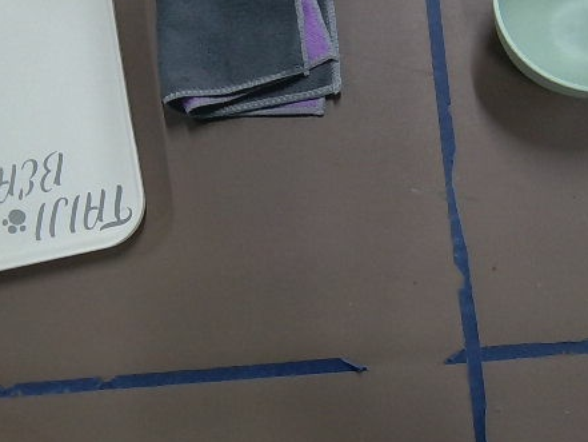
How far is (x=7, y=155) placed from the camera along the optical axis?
0.49 metres

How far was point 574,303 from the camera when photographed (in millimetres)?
414

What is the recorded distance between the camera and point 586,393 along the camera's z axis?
1.325 feet

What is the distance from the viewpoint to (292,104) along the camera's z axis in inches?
18.17

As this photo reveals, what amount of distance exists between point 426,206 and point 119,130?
0.24 m

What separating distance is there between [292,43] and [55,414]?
1.066 ft

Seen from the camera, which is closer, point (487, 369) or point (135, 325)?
point (487, 369)

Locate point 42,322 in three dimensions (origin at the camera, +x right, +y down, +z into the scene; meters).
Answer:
(-0.190, 0.077, 0.465)

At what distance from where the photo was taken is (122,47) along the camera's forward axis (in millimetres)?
492

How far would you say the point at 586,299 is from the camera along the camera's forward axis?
41.3 cm

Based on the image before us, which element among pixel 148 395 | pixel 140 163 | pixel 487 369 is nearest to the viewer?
pixel 487 369

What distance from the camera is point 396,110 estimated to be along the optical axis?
1.485 ft

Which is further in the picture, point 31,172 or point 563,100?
point 31,172

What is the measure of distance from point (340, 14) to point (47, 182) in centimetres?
26.1

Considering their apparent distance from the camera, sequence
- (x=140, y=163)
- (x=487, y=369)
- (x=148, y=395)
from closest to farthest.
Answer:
1. (x=487, y=369)
2. (x=148, y=395)
3. (x=140, y=163)

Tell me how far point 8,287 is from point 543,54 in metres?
0.43

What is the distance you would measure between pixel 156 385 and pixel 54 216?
0.15 m

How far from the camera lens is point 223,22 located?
471 mm

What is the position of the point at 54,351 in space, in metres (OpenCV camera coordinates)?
(-0.179, 0.098, 0.460)

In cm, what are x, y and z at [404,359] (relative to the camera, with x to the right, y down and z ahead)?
(7.6, 9.6, 42.4)

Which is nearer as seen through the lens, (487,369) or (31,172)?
(487,369)

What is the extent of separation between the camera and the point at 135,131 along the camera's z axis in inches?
18.87

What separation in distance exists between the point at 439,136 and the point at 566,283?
0.438 ft
